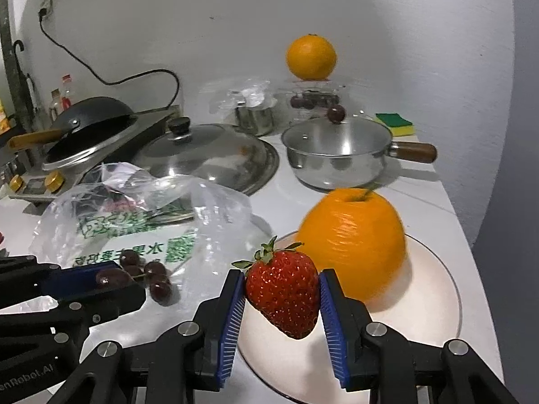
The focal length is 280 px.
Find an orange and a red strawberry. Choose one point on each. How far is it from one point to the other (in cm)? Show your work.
Orange: pixel (352, 245), depth ≈ 18.3 cm
Red strawberry: pixel (284, 298), depth ≈ 10.6 cm
Offset in the image plane ≈ 4.9 cm
Depth offset = 18.3 − 10.6 = 7.7 cm
Total distance = √(offset in the image plane² + depth offset²) = √(4.9² + 7.7²) = 9.1 cm
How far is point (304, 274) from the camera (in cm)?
11.0
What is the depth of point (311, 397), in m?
0.156
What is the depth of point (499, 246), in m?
0.409
